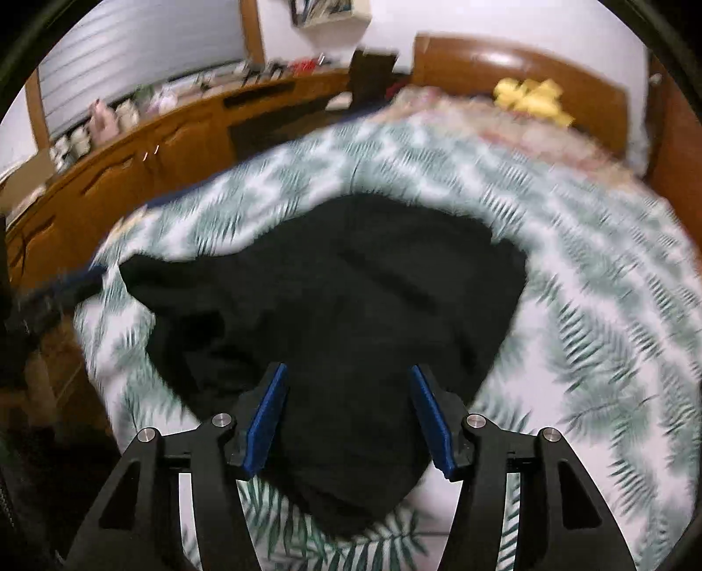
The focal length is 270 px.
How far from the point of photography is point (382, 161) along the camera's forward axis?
0.501m

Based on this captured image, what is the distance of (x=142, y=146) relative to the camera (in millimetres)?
643

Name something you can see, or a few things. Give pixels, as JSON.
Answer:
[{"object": "garment", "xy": [351, 286]}]

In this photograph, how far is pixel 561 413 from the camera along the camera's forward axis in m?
0.157

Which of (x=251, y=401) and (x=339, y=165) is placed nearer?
(x=251, y=401)

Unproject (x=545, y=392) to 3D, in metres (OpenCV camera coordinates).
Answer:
(0.164, 0.084, 0.174)

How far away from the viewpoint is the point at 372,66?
3.045ft

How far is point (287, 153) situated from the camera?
0.593m

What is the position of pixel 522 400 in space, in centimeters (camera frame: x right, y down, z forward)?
(13.8, 8.7, 17.3)

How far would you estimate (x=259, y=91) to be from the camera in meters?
0.965

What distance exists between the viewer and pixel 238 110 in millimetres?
916

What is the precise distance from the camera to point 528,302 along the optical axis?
24.2 centimetres

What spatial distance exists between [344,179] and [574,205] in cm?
47.3

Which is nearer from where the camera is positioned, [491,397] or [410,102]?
[491,397]

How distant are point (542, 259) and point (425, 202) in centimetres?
19.0

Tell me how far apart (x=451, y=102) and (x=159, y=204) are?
1.302m

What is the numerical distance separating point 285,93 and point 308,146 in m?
0.813
